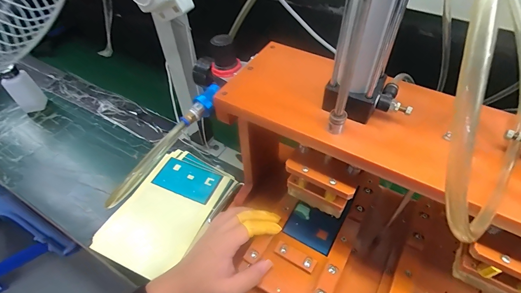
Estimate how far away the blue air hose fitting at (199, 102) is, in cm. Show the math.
Edge pixels: (215, 83), (185, 126)
Real size ~ 6.3 cm
Size in the image = sqrt((215 - 185)**2 + (126 - 83)**2) = 52 px
Focal length ~ 300 px
Distance from the camera = focal length * real size / size in the image = 300 * 6.3 / 52 = 36.3 cm
